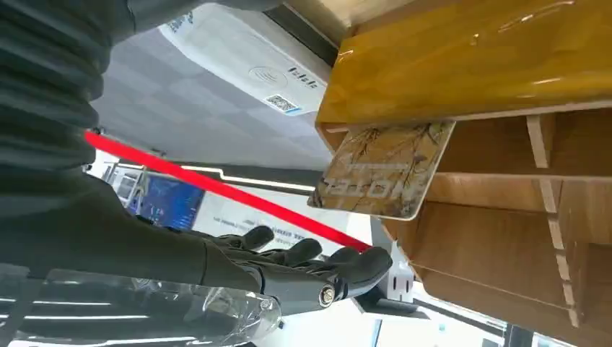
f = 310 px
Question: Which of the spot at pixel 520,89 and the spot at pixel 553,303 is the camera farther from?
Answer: The spot at pixel 553,303

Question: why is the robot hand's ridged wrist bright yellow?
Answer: it's not yellow, the ridged part is black or dark grey.

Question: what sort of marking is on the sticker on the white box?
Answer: it has a small square black and white code that looks like a qr code.

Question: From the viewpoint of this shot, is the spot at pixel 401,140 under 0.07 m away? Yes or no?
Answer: No

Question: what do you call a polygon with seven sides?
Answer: a polygon with seven sides is called a heptagon.

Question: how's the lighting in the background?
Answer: bright, with some washed-out areas

